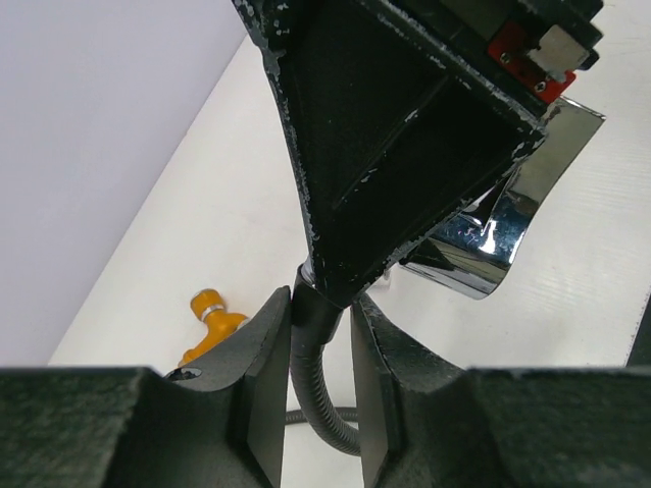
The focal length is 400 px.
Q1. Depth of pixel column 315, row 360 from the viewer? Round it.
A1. 0.14 m

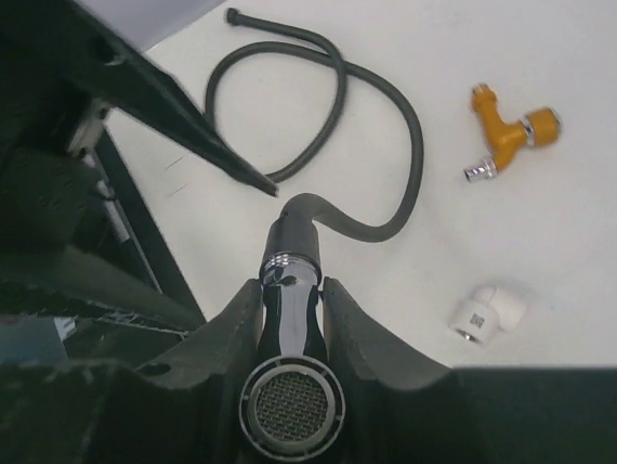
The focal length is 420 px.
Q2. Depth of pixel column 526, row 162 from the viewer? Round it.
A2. 0.46 m

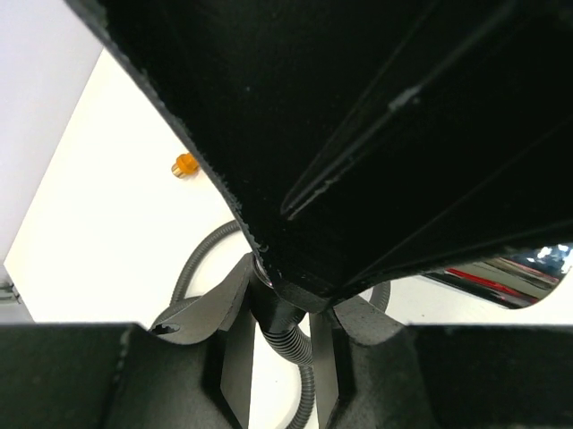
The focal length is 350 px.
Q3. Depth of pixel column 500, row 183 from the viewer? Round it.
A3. 0.04 m

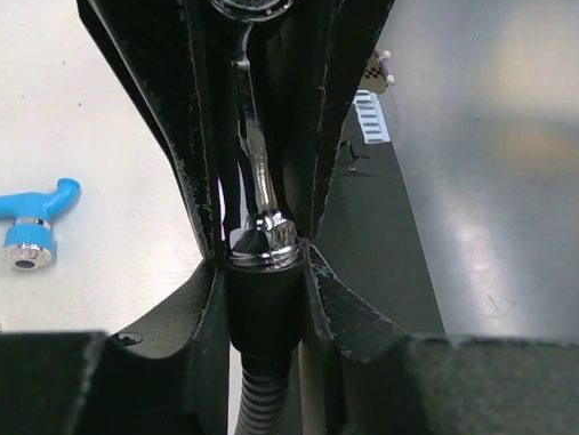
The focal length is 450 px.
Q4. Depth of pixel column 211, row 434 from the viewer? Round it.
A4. 0.09 m

